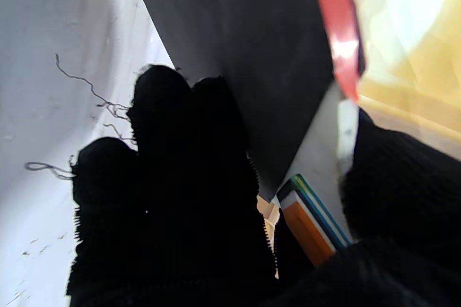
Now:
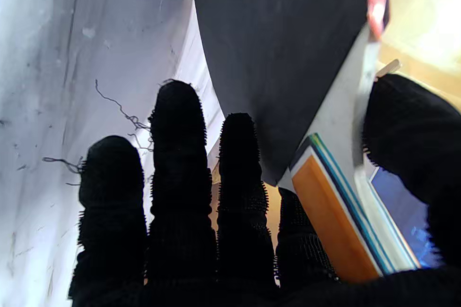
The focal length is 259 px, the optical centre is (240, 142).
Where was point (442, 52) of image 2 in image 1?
[378, 66]
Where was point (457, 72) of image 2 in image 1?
[392, 84]
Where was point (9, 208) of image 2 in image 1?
out of view
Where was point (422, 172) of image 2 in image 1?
on the gripper
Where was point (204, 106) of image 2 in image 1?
hidden
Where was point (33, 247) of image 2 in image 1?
out of view
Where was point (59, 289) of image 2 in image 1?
out of view
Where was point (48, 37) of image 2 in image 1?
out of view
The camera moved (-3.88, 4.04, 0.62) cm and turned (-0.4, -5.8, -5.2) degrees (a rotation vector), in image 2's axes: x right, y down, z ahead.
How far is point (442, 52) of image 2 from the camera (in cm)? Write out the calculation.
Match in image 1: (378, 66)
Lens distortion: small
Without the rotation = (378, 66) rotated by (0.4, 5.8, 5.2) degrees = (421, 74)
Parallax in y = 74 - 52 = 22 px
Pixels from centre = 74 - 142 = -68 px
Depth = (focal length · move down - pixels from centre · move ahead) / parallax = (259 · 4.04 - (-68) · 0.62) / 22 = (1046.36 - (-42.16)) / 22 = 1088.52 / 22 = 49.5 cm
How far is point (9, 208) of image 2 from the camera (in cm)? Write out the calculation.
Match in image 1: out of view, so can't triangulate
Depth by eye ≈ 14.1 cm
